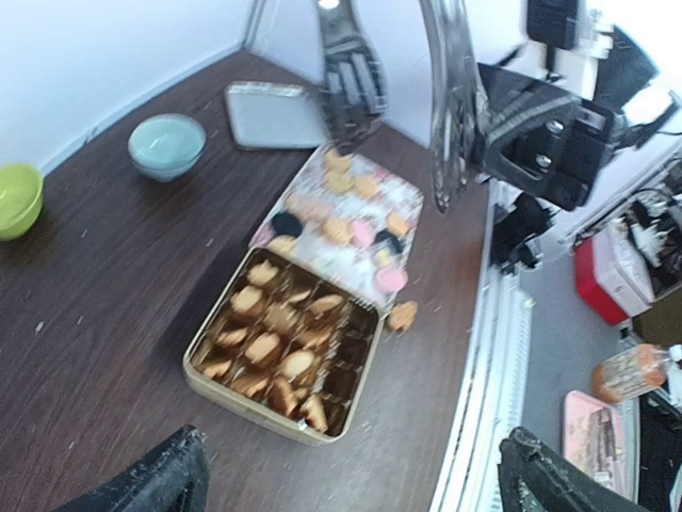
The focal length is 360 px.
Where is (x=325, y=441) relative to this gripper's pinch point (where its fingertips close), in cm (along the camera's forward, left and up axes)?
(24.0, 2.6, -12.2)

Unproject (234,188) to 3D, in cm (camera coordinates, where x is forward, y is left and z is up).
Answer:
(51.9, 17.6, 12.0)

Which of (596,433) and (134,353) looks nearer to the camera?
(134,353)

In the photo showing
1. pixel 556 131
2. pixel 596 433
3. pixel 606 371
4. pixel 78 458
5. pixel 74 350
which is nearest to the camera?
pixel 556 131

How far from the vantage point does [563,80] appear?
0.166 metres

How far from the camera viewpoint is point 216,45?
67.9 centimetres

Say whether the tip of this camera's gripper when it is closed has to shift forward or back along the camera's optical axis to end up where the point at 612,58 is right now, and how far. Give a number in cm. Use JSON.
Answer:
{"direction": "forward", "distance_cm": 8.2}

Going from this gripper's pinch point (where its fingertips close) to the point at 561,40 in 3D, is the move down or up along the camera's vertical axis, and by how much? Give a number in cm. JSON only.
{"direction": "up", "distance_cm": 17.7}

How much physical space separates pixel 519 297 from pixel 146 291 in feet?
2.076

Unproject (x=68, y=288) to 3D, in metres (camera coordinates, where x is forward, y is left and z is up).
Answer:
(0.344, 0.344, -0.026)

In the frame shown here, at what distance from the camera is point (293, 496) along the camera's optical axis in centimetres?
33.7

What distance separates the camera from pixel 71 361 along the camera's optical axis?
0.309m

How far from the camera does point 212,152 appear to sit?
0.538 metres

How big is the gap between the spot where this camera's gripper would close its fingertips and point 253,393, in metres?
0.283

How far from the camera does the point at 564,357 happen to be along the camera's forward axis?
61.4 cm

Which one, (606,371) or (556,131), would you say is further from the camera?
(606,371)

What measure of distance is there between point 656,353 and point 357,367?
0.601 m

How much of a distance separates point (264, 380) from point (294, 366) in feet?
0.120

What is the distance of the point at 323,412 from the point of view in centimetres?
36.5

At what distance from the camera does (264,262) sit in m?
0.428

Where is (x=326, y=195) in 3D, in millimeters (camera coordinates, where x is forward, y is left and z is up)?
(577, 39, 117)

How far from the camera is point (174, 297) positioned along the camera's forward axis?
0.400 meters

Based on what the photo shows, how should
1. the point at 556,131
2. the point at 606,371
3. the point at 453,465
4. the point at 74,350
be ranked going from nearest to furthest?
the point at 556,131 → the point at 74,350 → the point at 453,465 → the point at 606,371

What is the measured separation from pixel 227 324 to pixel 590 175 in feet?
1.197

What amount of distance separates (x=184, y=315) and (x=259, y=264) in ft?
0.364

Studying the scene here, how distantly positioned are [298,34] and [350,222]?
0.557 metres

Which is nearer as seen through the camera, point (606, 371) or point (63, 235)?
point (63, 235)
